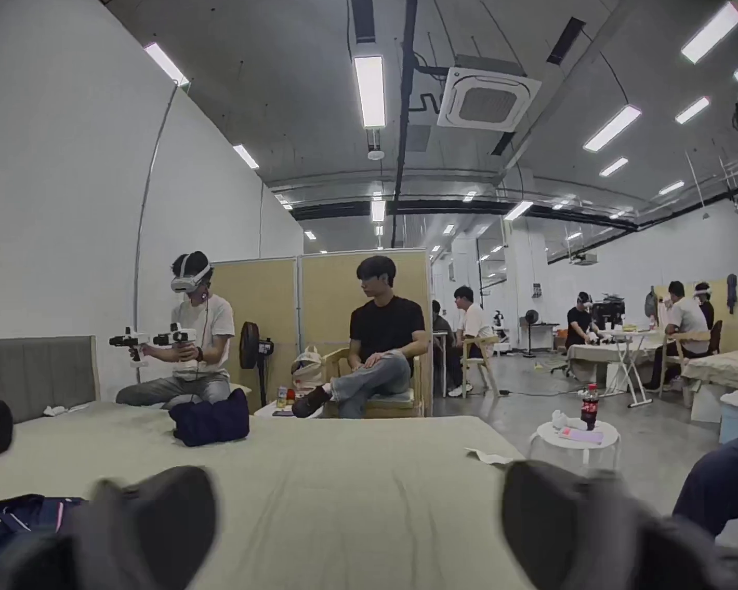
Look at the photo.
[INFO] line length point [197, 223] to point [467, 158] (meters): 7.08
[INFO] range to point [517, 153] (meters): 5.36
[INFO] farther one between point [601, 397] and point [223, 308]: point [601, 397]
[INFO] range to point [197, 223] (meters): 2.49
